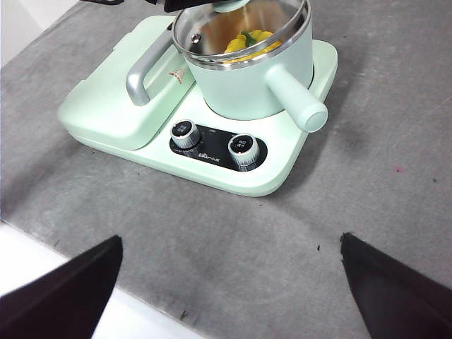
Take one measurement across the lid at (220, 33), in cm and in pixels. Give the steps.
Actual size ≈ 14.1 cm
Edges: (173, 33), (293, 33)
Size in the image = 293 - 173 = 120 px
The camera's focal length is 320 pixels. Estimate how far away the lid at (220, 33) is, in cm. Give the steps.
Distance = focal length × actual size / size in the image = 320 × 14.1 / 120 = 37.6 cm
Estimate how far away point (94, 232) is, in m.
0.431
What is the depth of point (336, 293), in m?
0.311
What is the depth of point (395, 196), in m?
0.351
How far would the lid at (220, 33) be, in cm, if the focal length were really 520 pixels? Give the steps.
Distance = focal length × actual size / size in the image = 520 × 14.1 / 120 = 61.1 cm
